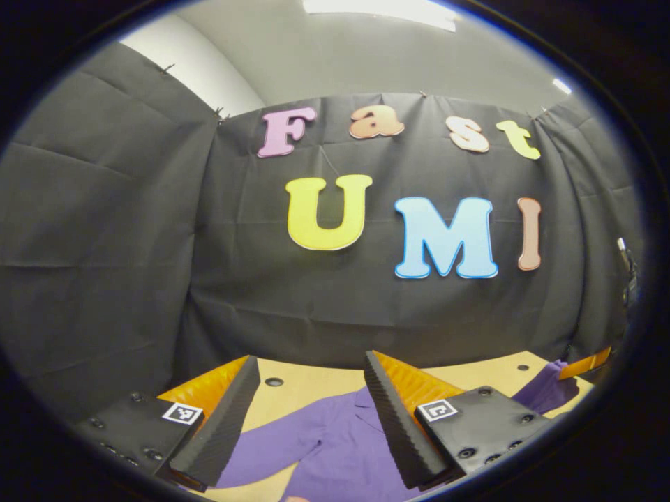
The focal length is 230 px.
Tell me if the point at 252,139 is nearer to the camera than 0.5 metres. no
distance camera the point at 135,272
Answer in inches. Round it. 26 inches
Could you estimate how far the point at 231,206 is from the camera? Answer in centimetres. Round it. 101 centimetres
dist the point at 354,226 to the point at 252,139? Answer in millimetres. 871 millimetres
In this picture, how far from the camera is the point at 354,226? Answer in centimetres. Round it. 88 centimetres
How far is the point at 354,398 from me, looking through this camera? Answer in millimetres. 521 millimetres
